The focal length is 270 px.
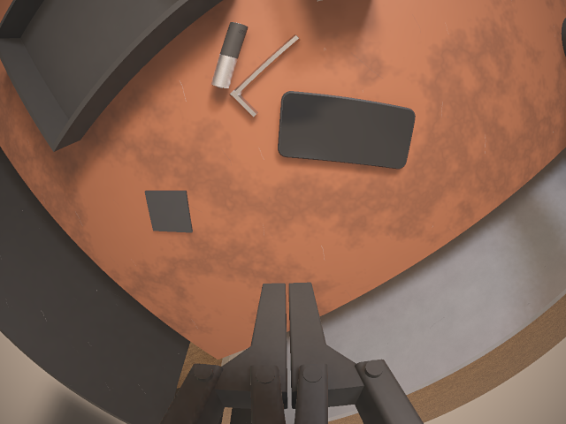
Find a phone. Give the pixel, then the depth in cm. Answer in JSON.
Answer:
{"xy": [344, 130], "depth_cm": 26.1}

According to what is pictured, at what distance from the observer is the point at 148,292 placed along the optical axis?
1.266ft

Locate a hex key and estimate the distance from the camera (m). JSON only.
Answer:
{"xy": [258, 73], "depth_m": 0.238}

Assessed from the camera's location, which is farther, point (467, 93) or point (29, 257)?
point (29, 257)

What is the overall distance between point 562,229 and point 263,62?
0.573 metres

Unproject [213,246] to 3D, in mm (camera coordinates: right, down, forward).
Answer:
(-89, 45, 339)

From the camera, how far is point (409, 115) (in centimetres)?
25.0

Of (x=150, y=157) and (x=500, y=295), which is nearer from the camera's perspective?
(x=150, y=157)

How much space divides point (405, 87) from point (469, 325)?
38.7cm

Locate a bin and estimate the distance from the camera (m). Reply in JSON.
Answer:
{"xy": [84, 54], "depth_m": 0.221}

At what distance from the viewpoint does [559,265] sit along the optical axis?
286mm

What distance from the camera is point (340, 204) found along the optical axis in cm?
30.8

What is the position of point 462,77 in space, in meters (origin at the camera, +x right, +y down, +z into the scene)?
(0.201, -0.151, 0.232)

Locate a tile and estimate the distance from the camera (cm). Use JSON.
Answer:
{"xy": [169, 211], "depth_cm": 31.3}

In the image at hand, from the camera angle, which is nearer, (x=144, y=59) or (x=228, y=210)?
(x=144, y=59)

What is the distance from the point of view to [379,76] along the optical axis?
241 mm

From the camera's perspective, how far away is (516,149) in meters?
0.264

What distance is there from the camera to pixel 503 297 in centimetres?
34.1

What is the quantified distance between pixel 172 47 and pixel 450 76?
29.8 cm

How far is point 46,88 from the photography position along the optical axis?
0.757ft

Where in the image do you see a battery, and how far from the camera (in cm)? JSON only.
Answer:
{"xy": [229, 55], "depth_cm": 22.0}

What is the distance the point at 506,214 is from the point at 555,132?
247 mm
